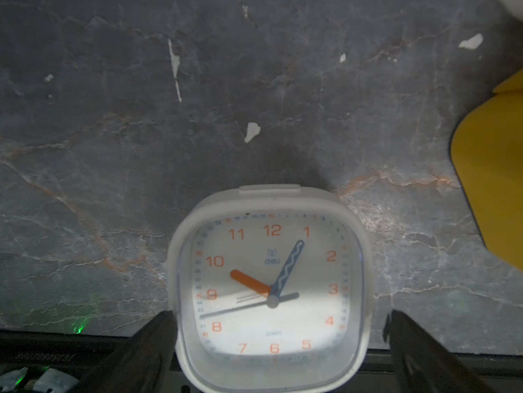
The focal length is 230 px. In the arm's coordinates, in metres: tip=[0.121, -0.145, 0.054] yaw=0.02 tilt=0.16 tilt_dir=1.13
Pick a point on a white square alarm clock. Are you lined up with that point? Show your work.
White square alarm clock: at (271, 283)
Where the gripper would land: (280, 289)
Offset right in the image ~ -0.004 m
Offset up in the image ~ 0.004 m
Image right, in the arm's axes = (cos(yaw), sin(yaw)) = (cos(0.02), sin(0.02)) = (1.000, 0.020)
Image up, in the arm's axes = (-sin(yaw), cos(yaw)) = (-0.020, 1.000)
Move = offset right * image right + offset up * image up = -0.004 * (1.000, 0.020) + 0.004 * (-0.020, 1.000) = (-0.004, 0.004) m
Target = tip + move = (0.121, -0.145) + (-0.004, 0.004) = (0.117, -0.141) m
Length of the move = sqrt((-0.004)**2 + 0.004**2) = 0.006 m
Lined up (within 0.02 m)? 0.006 < 0.02, so yes
